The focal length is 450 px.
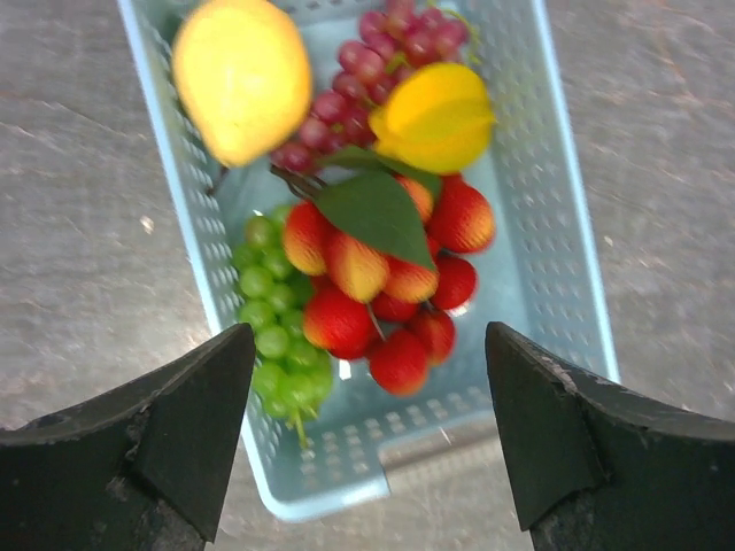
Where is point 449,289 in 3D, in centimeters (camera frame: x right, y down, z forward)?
(4.7, 0.9, 28.1)

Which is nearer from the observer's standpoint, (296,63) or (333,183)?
(296,63)

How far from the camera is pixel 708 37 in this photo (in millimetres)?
345

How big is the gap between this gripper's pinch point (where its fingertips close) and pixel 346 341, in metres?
0.10

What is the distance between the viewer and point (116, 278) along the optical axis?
28.9 cm

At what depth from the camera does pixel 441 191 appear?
0.845 feet

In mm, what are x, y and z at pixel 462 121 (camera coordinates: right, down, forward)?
(51, -89, 258)

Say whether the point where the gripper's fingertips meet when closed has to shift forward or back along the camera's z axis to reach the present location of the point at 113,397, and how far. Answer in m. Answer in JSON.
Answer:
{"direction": "back", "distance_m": 0.061}

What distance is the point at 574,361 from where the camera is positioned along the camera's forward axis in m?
0.28

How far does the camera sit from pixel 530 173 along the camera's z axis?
275mm

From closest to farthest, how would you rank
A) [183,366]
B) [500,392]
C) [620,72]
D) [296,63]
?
[183,366] < [500,392] < [296,63] < [620,72]

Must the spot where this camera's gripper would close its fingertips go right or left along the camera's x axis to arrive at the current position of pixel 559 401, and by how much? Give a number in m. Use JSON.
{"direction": "right", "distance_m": 0.040}

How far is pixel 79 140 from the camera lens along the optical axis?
0.28m

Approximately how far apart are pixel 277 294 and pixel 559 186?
173 mm

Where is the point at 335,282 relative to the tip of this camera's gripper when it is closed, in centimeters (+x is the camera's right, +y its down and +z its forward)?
(-1.8, -1.5, 8.4)

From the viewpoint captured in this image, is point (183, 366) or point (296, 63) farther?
point (296, 63)

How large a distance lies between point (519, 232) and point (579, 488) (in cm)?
24.1

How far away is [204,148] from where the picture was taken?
275 millimetres

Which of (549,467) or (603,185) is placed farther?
(603,185)

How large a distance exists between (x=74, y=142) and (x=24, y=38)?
6.8 centimetres

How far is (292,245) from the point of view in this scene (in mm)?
244

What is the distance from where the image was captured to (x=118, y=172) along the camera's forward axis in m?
0.29

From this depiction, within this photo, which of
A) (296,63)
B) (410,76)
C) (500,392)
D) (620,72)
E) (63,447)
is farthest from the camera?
(620,72)

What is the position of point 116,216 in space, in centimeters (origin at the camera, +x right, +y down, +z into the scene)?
(-16.7, -3.8, 28.7)

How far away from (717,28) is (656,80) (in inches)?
2.61

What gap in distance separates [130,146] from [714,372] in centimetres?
47.2

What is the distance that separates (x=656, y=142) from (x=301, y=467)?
348mm
